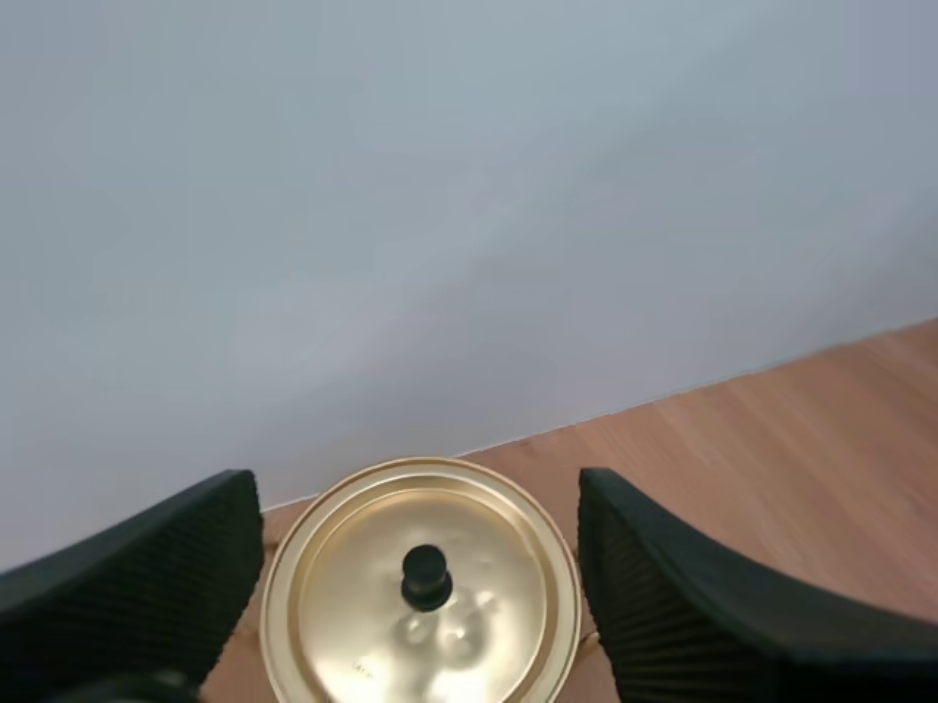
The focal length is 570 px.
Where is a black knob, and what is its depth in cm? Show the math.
Pixel: (424, 576)
Edges: (427, 544), (427, 611)
Size in the image = 611 − 544 = 67 px
Actual size ≈ 3.5 cm
Distance from the camera = focal length × actual size ÷ size in the image = 570 × 3.5 ÷ 67 = 29.8 cm
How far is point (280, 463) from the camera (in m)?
0.387
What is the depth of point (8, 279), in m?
0.245
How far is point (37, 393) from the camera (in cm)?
28.5
